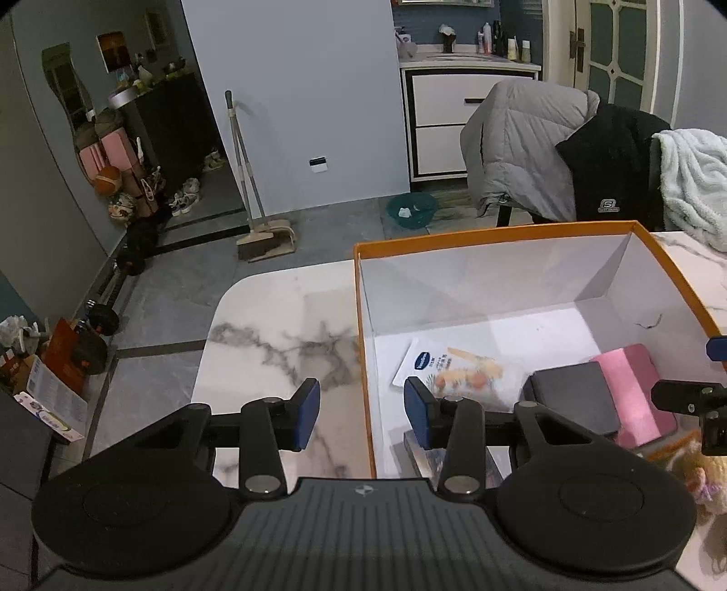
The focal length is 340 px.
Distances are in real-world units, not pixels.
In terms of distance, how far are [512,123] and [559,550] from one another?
86.3 centimetres

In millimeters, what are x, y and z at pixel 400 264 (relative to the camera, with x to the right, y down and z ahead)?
(31, -34, 290)

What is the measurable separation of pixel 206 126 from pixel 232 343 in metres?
3.223

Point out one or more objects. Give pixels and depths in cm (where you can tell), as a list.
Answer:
- plush toy (700, 473)
- pink case (634, 391): 23.3 cm
- orange-rimmed white box (495, 237): 27.4 cm
- dark grey case (573, 405): 23.3 cm
- white snack pouch (448, 368): 29.4 cm

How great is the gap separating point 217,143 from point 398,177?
2.236 metres

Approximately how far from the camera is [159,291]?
167.3 cm

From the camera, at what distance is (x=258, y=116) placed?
4.627ft

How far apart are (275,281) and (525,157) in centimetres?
65.8

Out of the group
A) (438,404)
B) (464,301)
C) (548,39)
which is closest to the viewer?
(438,404)

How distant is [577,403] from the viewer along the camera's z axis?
233 millimetres

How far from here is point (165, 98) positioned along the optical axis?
2.107 meters

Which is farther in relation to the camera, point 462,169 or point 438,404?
point 462,169

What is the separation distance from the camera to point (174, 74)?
229.5 centimetres

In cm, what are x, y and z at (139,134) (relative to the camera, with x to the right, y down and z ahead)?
(-168.2, -127.3, 189.7)

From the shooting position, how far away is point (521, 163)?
714mm

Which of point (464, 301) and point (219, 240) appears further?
point (219, 240)

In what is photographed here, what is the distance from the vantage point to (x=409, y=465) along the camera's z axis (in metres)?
0.256

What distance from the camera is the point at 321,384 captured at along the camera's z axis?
0.326 meters
